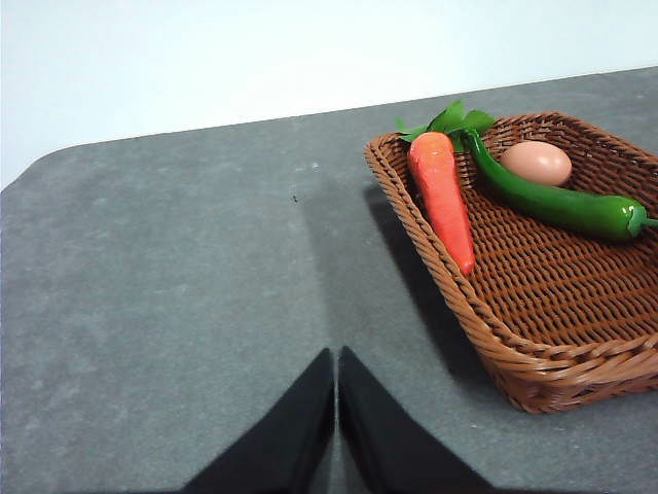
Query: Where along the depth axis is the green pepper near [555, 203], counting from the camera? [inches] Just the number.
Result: 13.9
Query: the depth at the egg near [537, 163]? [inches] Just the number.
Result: 15.5
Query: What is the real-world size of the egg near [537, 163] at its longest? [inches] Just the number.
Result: 2.2
